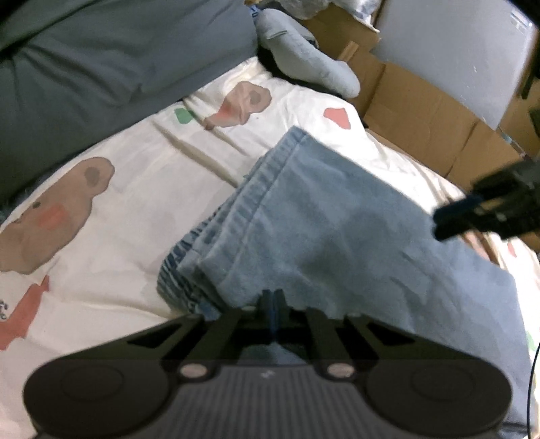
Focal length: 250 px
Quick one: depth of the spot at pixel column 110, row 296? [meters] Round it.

0.16

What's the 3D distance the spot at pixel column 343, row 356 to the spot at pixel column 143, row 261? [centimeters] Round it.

17

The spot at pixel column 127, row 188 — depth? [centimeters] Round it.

23

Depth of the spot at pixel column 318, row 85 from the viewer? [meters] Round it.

0.43

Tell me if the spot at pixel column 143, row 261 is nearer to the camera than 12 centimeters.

No

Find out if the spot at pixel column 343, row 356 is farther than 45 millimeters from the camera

Yes

